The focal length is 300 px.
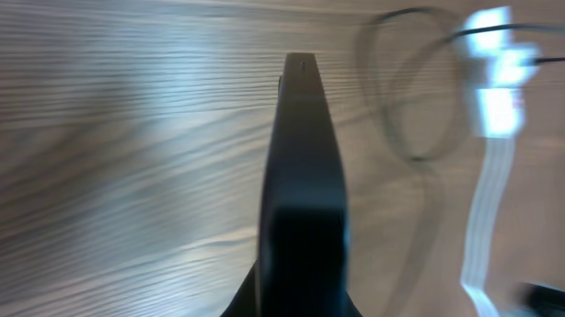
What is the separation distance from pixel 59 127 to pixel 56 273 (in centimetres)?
11.5

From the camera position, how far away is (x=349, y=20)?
333 mm

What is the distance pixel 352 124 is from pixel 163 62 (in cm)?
21.9

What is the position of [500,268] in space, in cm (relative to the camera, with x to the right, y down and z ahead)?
(47.5, 24.1, 64.7)

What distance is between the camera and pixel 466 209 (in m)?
0.532

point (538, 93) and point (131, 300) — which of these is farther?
point (538, 93)

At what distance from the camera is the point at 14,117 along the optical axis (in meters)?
0.203

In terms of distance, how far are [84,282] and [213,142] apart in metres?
0.157

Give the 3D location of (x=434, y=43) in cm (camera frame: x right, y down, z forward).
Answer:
(21.0, -15.9, 41.2)

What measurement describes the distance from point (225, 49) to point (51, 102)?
0.464 ft

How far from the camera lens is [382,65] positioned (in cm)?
36.9

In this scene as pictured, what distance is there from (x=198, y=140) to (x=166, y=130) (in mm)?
29

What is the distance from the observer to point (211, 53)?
0.863 feet

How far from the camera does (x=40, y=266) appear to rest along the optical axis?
0.224 metres

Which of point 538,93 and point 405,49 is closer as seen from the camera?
point 405,49

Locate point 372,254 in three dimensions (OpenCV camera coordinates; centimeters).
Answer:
(12.7, 13.6, 42.1)

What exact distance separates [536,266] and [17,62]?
1.056 metres

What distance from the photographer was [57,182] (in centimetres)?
22.1

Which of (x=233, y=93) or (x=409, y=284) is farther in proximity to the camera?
(x=409, y=284)

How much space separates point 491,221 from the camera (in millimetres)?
590

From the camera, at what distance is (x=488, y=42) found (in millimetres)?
425

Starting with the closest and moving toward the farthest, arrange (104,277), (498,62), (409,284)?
1. (104,277)
2. (498,62)
3. (409,284)

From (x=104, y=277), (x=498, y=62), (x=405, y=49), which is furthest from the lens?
(x=498, y=62)
